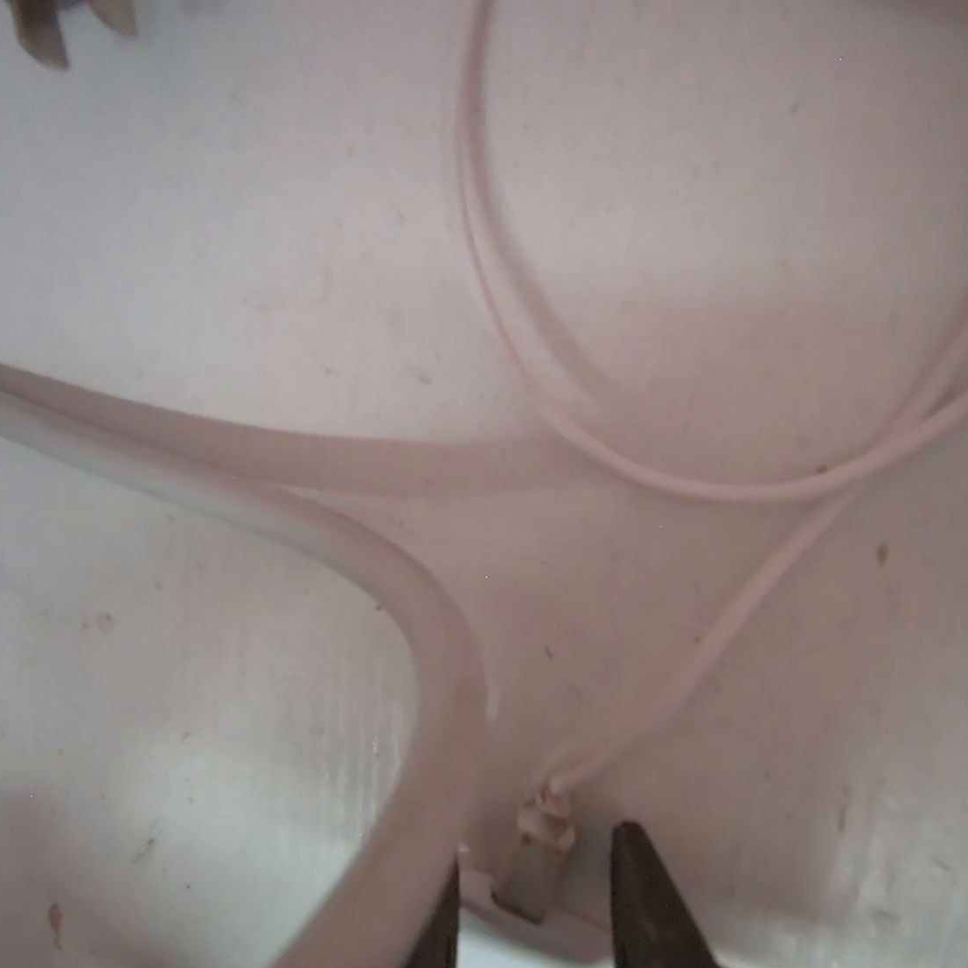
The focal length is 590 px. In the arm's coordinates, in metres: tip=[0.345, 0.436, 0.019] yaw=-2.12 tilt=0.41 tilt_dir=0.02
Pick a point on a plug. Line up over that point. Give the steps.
Plug: pixel (535, 863)
Where the gripper would land: (546, 852)
Offset right in the image: about -0.002 m
Offset up in the image: about -0.002 m
Image right, in the arm's axes = (cos(yaw), sin(yaw)) = (cos(-2.12), sin(-2.12)) = (-0.522, -0.853)
Image up, in the arm's axes = (-sin(yaw), cos(yaw)) = (0.853, -0.522)
Move = offset right * image right + offset up * image up = -0.002 * (-0.522, -0.853) + (-0.002) * (0.853, -0.522) = (-0.001, 0.003) m
Target = tip + move = (0.345, 0.436) + (-0.001, 0.003) = (0.344, 0.439) m
Distance to move = sqrt((-0.001)^2 + 0.003^2) = 0.003 m
Lined up to begin with (within 0.02 m)? 0.003 < 0.02, so yes
